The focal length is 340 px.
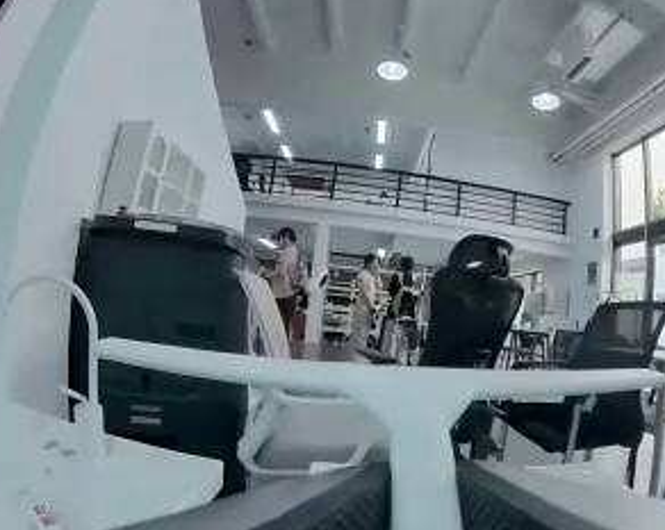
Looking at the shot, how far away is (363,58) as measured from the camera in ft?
18.59

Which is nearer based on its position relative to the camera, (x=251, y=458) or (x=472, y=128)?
(x=251, y=458)

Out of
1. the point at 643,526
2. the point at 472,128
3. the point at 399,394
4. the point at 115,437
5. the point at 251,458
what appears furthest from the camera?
the point at 472,128

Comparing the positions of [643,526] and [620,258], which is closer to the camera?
[643,526]

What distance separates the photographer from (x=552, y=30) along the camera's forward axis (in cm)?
384.2

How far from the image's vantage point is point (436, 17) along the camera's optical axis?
4.50 metres

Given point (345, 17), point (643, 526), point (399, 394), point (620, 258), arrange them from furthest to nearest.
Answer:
point (345, 17) > point (620, 258) > point (399, 394) > point (643, 526)

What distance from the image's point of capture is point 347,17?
16.637 feet

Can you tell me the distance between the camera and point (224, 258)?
110.3cm

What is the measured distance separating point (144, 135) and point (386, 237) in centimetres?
452.5

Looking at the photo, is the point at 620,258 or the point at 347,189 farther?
the point at 347,189

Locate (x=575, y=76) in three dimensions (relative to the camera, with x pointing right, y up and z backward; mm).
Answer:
(3169, 2691, -3652)

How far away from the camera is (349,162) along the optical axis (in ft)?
21.70

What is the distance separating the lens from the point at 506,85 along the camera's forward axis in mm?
5311

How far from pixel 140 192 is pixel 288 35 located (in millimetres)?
4938

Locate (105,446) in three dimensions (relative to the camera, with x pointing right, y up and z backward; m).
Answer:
(-0.482, -0.360, -0.617)

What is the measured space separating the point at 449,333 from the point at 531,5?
505.7 centimetres

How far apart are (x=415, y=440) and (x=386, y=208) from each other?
19.717ft

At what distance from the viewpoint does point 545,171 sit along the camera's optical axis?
566.2 cm

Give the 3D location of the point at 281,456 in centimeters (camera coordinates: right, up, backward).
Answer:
(-14.8, -49.4, -83.4)

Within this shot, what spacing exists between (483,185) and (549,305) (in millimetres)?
2579

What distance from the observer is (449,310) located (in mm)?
1166

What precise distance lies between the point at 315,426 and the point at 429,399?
34.53 inches
